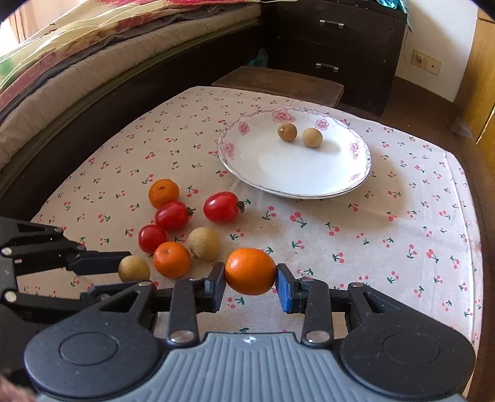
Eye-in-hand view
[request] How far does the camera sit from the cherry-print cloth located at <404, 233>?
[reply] 0.212 m
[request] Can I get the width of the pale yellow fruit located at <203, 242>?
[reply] 0.030 m
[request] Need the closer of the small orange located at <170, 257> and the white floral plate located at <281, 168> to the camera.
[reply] the small orange
